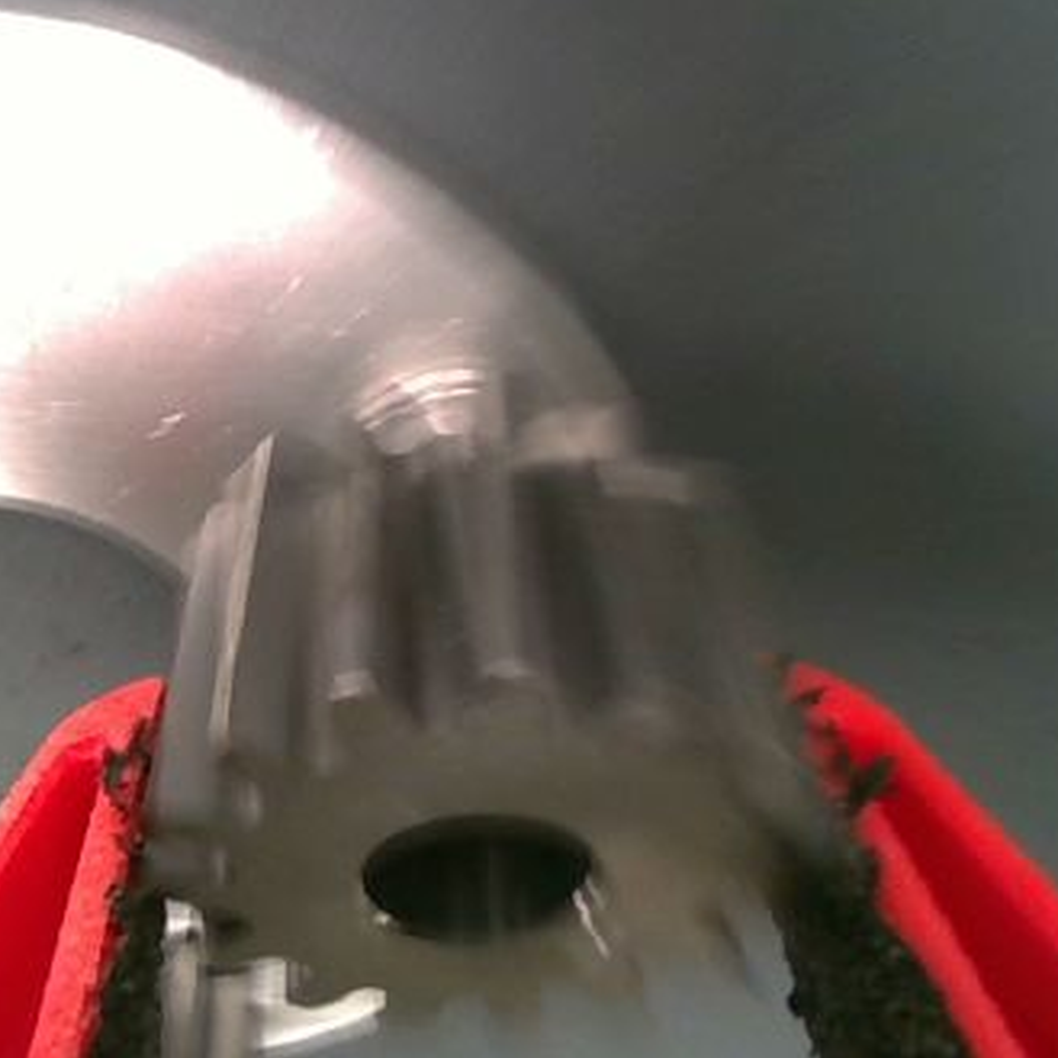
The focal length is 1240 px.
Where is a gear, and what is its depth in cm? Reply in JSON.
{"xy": [480, 750], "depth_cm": 7.1}
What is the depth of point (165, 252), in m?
0.102
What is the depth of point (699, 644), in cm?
7.5
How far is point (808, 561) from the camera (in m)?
0.126
